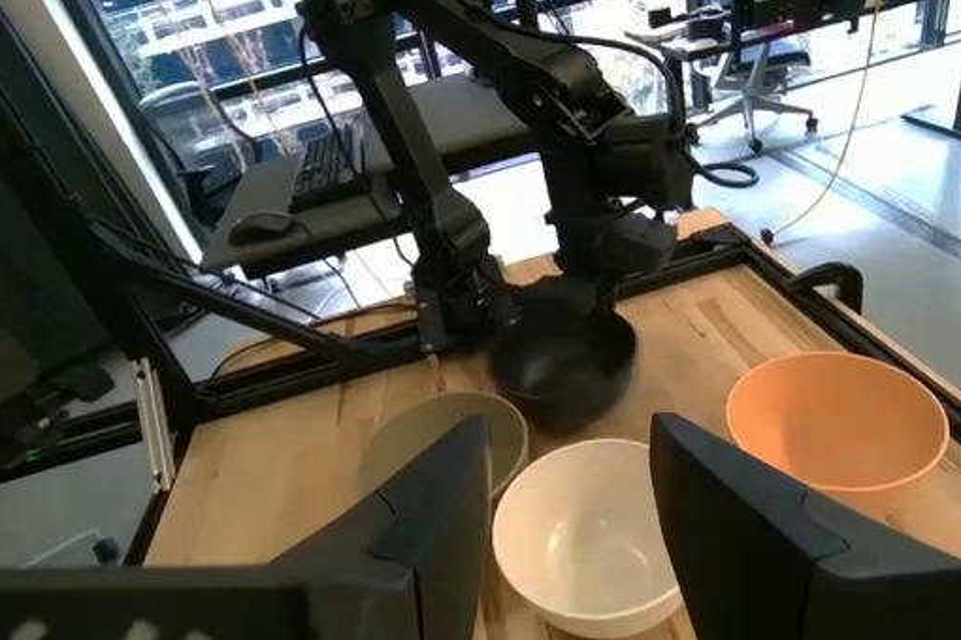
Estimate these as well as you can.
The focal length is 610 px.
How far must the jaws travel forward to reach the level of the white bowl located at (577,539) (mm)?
294
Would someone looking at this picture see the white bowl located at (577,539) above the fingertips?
no
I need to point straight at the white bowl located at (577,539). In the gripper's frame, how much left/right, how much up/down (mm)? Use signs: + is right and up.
34, -261
